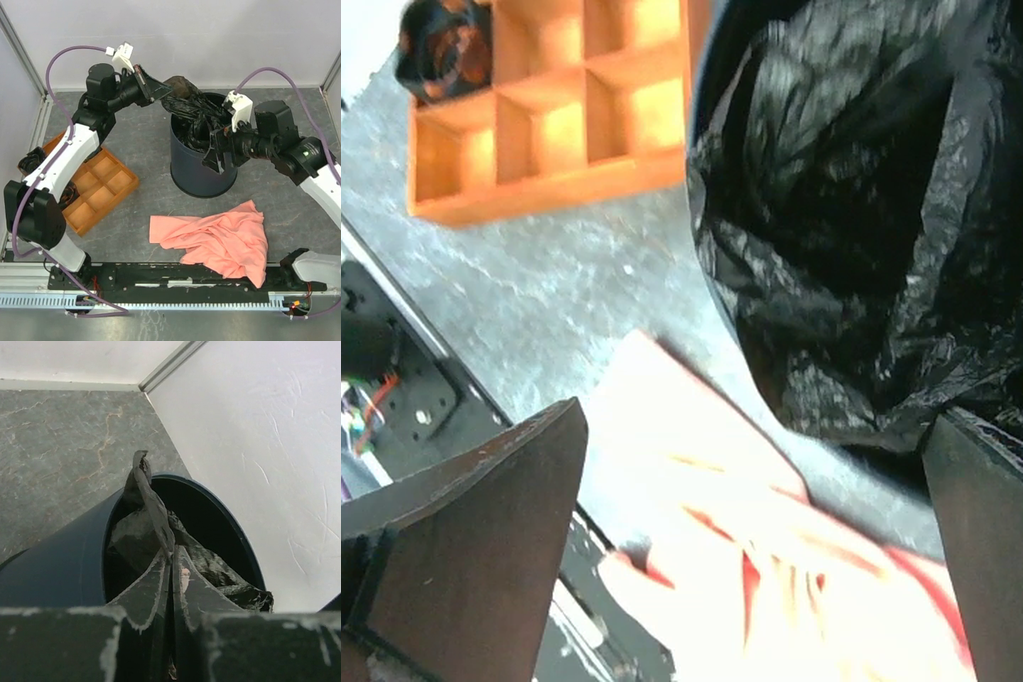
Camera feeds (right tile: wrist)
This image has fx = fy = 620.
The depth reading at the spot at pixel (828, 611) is 14.6 inches.
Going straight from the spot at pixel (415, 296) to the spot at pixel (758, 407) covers 13.4 inches.
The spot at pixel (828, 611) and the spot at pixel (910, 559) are 2.4 inches apart.
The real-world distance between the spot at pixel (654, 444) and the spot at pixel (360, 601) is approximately 15.0 inches.
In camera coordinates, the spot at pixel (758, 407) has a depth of 17.2 inches.
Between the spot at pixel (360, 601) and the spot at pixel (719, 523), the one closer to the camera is the spot at pixel (360, 601).
